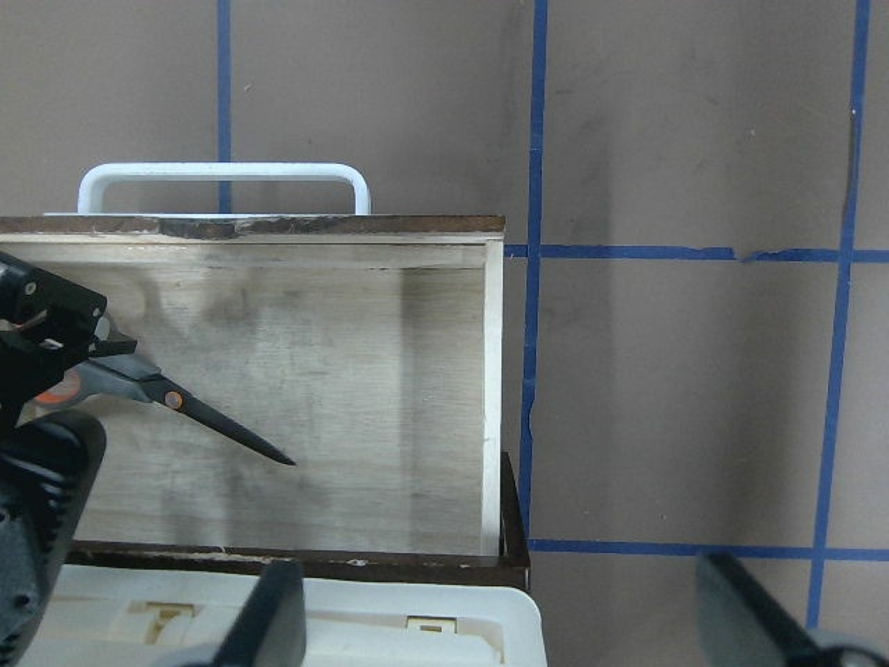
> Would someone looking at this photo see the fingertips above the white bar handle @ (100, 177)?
No.
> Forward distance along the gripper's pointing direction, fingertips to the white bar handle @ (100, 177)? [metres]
0.218 metres along the approach axis.
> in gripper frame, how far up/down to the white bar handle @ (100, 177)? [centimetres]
Shift 12.6 centimetres up.
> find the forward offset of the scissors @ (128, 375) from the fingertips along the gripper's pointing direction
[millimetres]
Approx. 210 millimetres.
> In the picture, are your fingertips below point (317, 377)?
Yes.
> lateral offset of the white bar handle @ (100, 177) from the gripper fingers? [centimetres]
It's 21.1 centimetres to the left.
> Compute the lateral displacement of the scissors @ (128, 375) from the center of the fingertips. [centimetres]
Best guess: 19.7 centimetres to the left.
